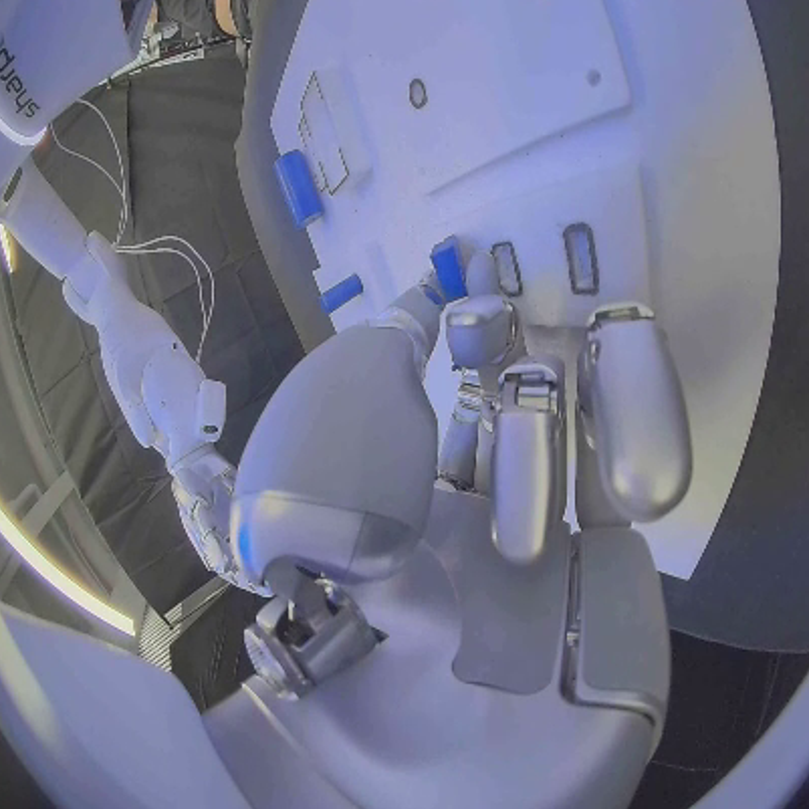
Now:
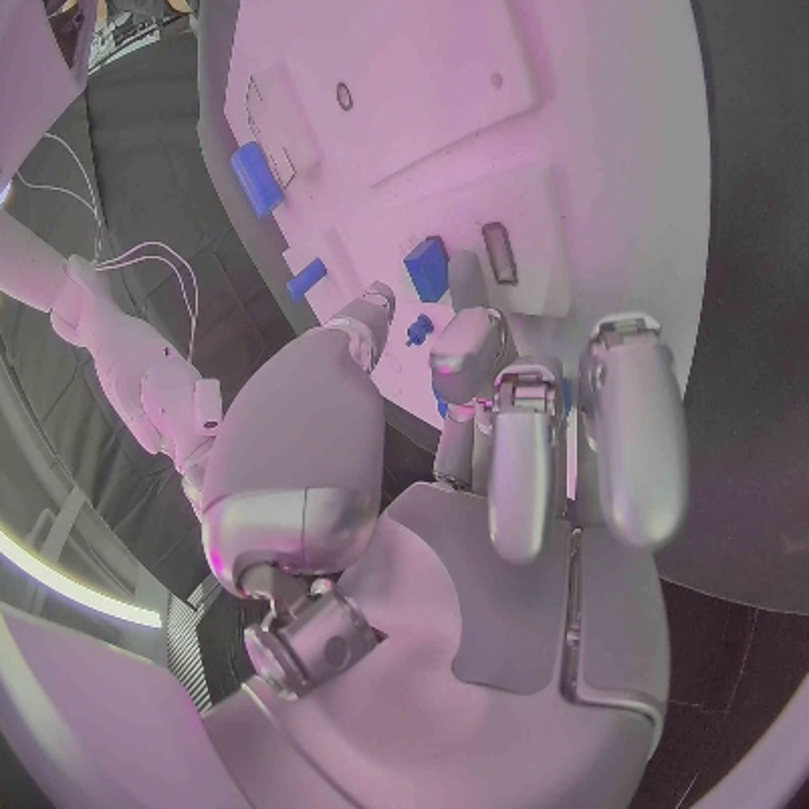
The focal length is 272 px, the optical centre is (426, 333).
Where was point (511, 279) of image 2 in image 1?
[591, 288]
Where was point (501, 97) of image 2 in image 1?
[595, 95]
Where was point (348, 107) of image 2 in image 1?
[420, 105]
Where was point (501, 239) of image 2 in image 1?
[584, 242]
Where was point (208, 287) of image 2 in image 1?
[227, 305]
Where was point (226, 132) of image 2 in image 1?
[269, 142]
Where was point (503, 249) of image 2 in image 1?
[585, 253]
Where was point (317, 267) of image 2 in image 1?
[353, 283]
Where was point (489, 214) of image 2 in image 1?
[570, 217]
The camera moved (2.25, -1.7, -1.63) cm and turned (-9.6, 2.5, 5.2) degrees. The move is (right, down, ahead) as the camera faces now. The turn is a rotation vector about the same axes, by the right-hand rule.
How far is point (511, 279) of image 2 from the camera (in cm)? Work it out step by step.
In image 1: (591, 288)
Lens distortion: too large to triangulate
Depth ≈ 11.2 cm
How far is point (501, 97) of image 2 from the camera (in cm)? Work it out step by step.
In image 1: (595, 95)
Lens distortion: too large to triangulate
Depth ≈ 7.2 cm
